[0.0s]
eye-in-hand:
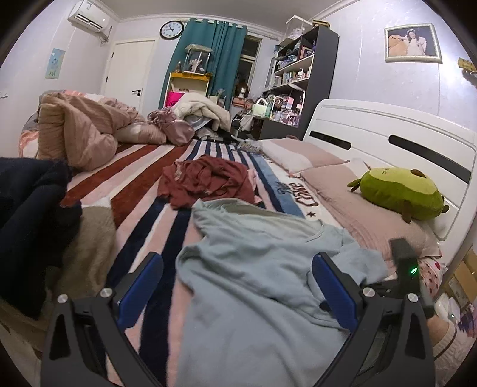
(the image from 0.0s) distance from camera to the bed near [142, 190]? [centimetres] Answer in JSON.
{"value_cm": 46.7}
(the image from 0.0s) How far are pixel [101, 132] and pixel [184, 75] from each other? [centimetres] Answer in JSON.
{"value_cm": 240.9}
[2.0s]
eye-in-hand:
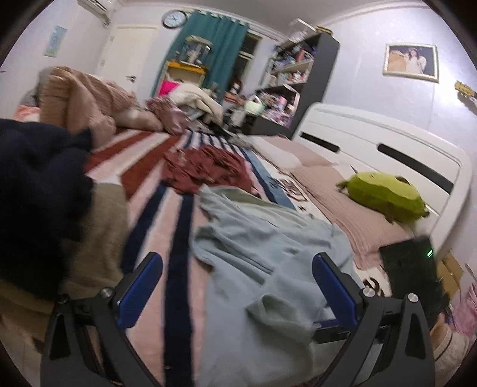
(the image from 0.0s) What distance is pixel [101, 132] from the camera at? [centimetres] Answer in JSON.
{"value_cm": 55.6}
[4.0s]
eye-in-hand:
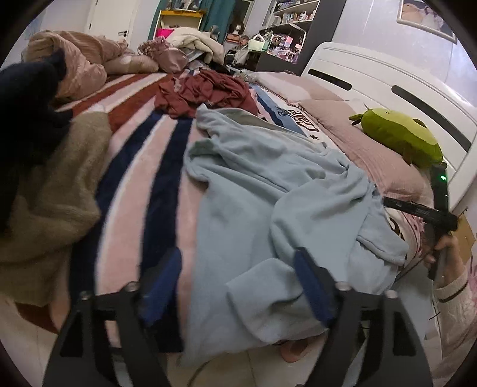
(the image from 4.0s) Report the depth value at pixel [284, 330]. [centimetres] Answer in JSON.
{"value_cm": 11.9}
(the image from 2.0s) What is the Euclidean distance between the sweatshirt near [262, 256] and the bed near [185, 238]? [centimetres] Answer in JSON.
{"value_cm": 13.5}
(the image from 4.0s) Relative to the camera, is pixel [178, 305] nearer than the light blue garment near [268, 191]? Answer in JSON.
{"value": true}
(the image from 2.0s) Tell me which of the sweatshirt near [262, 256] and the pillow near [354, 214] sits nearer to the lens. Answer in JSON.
{"value": "sweatshirt"}
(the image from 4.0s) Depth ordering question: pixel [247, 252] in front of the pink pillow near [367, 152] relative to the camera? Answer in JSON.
{"value": true}
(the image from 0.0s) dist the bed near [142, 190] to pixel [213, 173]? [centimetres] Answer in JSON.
{"value_cm": 21.1}
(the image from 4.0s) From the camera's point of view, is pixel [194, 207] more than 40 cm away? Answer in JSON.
{"value": false}
